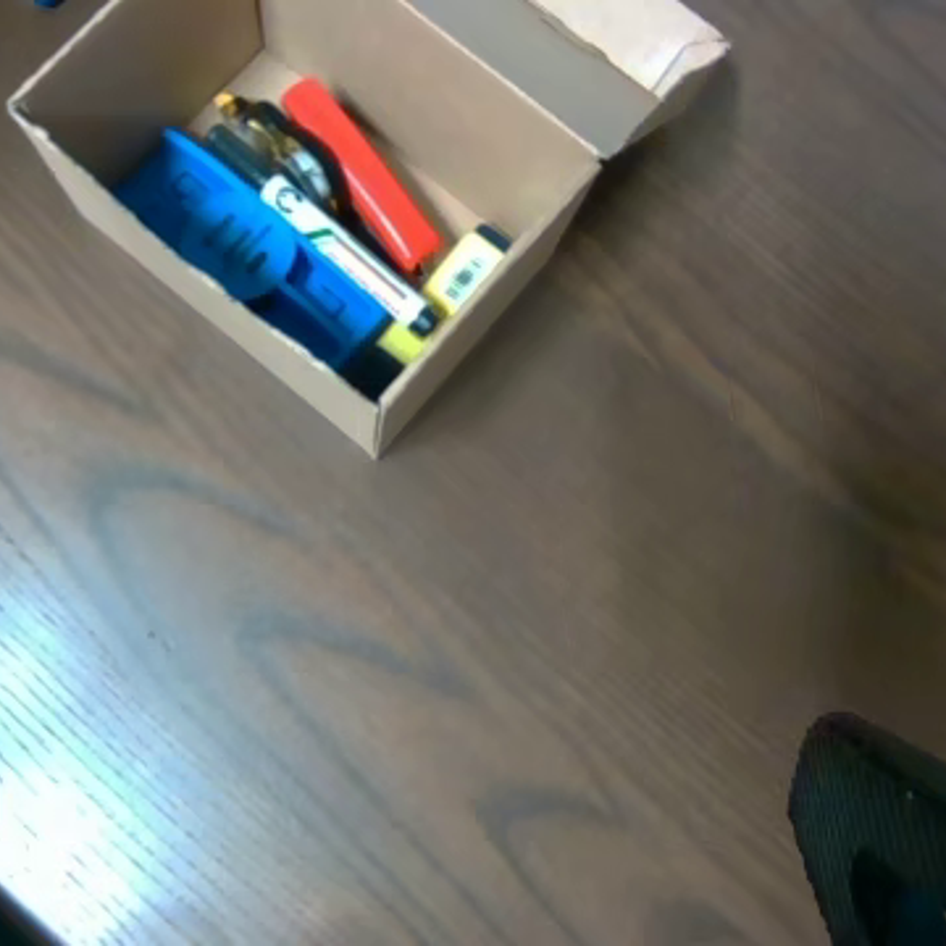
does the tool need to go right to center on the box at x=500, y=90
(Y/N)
Y
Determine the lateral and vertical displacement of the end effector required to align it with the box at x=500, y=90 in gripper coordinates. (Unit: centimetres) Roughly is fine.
right: 4 centimeters; up: 7 centimeters
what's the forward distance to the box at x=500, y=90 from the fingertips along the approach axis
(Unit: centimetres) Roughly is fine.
30 centimeters
